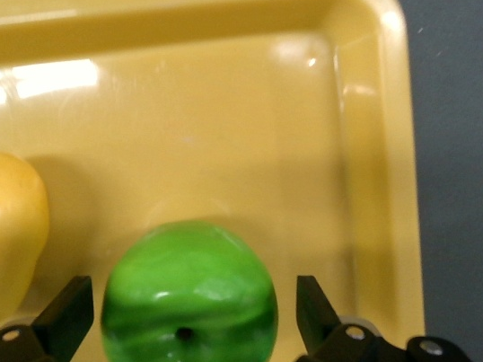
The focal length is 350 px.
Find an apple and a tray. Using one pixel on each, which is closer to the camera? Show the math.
Apple: pixel (191, 308), depth ≈ 12.8 cm
Tray: pixel (237, 99), depth ≈ 19.0 cm
Compare the depths: 12.8 < 19.0
Answer: apple
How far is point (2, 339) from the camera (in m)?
0.10
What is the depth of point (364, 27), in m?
0.17
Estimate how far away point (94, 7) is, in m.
0.16
